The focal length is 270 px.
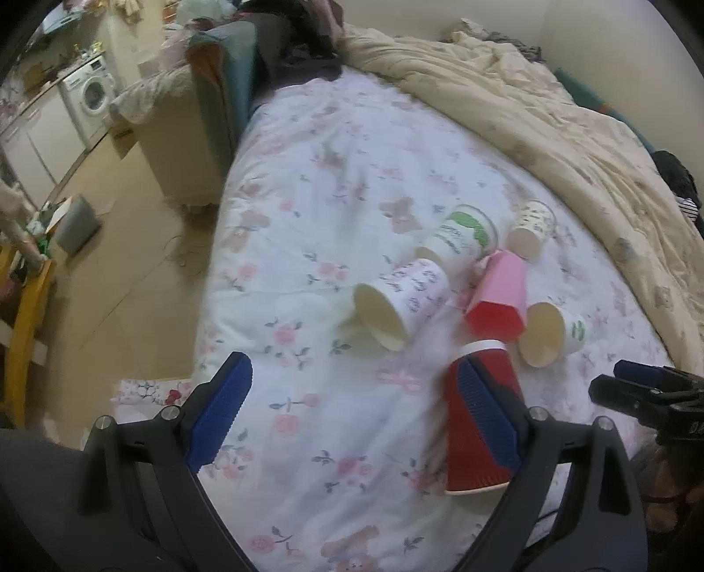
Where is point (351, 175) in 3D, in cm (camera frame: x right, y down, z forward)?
(-0.4, -15.5, 37.4)

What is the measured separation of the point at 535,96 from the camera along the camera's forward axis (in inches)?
24.13

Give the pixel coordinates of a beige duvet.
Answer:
[572, 131]

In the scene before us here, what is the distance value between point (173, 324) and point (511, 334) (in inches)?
34.53

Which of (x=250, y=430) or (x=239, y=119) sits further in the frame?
(x=239, y=119)

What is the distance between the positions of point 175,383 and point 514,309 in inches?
24.94

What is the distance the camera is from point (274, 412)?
0.199 meters

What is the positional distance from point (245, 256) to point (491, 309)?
0.255 metres

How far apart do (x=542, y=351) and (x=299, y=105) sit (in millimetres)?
570

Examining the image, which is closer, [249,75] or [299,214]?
[299,214]

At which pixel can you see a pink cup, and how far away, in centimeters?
(497, 295), 23.7 centimeters

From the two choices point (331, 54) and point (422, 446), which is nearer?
point (422, 446)

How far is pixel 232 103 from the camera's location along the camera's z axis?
0.351 meters

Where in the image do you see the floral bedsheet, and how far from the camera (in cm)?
[334, 211], 33.6 cm

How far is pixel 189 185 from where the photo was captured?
734mm

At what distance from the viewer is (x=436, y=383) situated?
0.241m

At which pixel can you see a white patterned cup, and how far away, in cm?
(400, 303), 21.1 cm

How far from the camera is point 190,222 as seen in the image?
0.887 meters

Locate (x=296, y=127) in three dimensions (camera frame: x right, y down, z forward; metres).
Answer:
(-0.099, -0.267, 0.406)

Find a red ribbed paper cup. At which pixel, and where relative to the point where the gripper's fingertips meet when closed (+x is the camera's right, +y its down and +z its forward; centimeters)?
(466, 447), offset (8.7, 9.4, 3.8)

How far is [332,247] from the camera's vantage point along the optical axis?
0.309m

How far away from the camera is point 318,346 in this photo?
0.803 feet
